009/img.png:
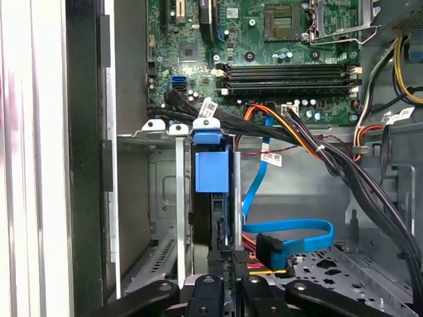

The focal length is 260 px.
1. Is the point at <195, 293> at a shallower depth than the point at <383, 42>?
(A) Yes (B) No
A
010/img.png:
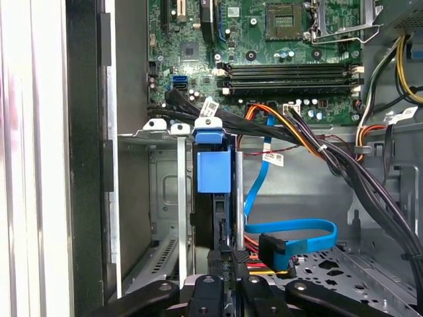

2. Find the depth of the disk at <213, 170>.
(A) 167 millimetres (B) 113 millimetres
A
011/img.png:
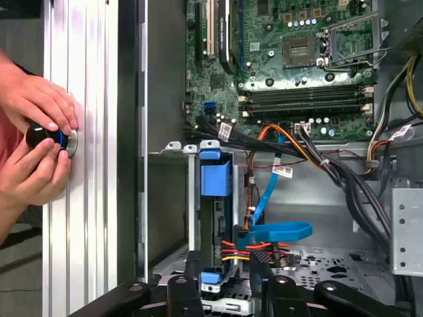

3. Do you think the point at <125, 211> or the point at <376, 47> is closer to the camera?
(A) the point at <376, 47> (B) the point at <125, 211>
B
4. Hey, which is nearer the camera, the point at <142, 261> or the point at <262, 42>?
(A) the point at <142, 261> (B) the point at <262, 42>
A
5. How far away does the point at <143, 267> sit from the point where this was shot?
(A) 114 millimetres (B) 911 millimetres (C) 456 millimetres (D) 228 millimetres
D
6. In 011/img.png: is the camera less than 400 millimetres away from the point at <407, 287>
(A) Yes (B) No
A
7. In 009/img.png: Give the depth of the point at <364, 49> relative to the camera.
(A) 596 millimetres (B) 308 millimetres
B
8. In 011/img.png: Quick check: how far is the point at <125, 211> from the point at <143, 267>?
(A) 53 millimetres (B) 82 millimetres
A
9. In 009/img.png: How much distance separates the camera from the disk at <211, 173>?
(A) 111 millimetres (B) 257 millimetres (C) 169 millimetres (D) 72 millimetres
C
